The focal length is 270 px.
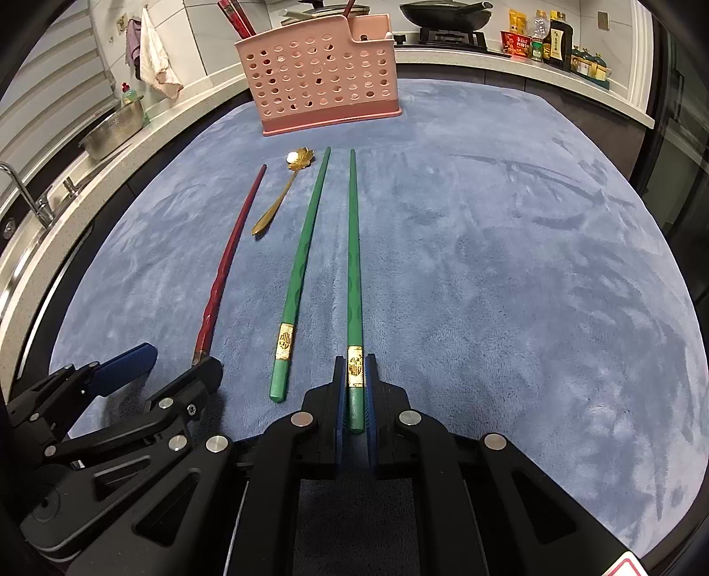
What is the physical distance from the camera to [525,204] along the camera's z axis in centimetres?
17.2

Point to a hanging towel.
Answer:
(155, 57)

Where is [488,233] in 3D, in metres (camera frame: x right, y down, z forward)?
(0.086, -0.042, 0.161)

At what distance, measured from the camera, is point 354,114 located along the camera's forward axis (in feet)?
0.940

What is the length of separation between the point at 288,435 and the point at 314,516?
0.197ft

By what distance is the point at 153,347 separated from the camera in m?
0.145

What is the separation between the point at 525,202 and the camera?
0.173 meters

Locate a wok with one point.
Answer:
(443, 15)

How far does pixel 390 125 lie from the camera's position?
27.0 centimetres

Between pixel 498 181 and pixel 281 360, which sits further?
pixel 498 181

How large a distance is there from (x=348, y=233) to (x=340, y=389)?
0.361ft

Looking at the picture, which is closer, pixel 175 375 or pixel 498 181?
pixel 175 375

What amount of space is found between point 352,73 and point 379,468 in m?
0.354

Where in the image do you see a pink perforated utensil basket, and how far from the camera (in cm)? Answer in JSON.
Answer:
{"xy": [323, 75], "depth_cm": 24.0}

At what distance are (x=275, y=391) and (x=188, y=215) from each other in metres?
0.217

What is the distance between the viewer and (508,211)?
0.169 meters

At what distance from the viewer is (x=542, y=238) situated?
152 millimetres

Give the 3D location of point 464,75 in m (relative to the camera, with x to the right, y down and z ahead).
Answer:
(0.286, -0.590, 0.505)

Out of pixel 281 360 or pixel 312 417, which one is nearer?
pixel 312 417

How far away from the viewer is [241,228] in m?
0.199
